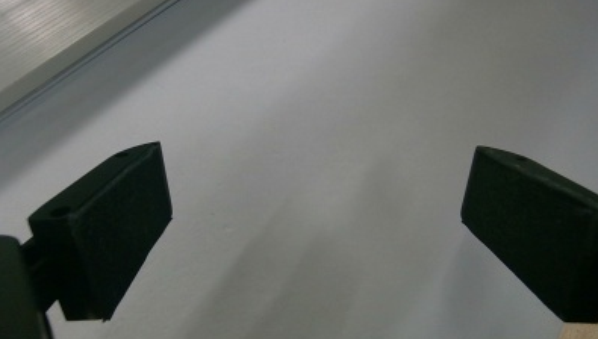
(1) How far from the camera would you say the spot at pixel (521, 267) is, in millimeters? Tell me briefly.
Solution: In camera coordinates, the spot at pixel (521, 267) has a depth of 78 millimeters.
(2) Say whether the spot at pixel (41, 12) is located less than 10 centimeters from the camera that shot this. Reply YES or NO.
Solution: NO
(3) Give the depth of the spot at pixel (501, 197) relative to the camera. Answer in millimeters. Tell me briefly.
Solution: In this image, the depth of the spot at pixel (501, 197) is roughly 83 millimeters.
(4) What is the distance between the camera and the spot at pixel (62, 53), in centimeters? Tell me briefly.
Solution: From where the picture was taken, the spot at pixel (62, 53) is about 18.4 centimeters away.
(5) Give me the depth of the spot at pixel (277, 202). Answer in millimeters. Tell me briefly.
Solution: The depth of the spot at pixel (277, 202) is 145 millimeters.
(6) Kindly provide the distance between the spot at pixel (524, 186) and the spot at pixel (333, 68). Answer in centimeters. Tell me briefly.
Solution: Straight-line distance, the spot at pixel (524, 186) to the spot at pixel (333, 68): 12.9 centimeters.
